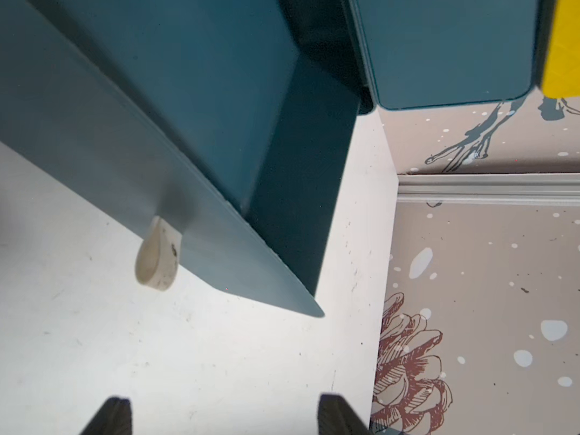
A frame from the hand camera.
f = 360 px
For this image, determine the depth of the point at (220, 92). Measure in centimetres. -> The camera sees the point at (220, 92) at a depth of 20.9 centimetres.
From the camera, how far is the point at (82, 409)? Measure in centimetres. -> The point at (82, 409) appears at a camera distance of 13.8 centimetres.
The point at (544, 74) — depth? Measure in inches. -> From the viewpoint of this photo, the point at (544, 74) is 7.3 inches away.
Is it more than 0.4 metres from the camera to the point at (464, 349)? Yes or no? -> yes
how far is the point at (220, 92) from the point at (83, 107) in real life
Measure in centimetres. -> The point at (83, 107) and the point at (220, 92) are 14.3 centimetres apart.
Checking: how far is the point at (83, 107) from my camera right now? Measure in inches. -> The camera is separated from the point at (83, 107) by 2.9 inches.
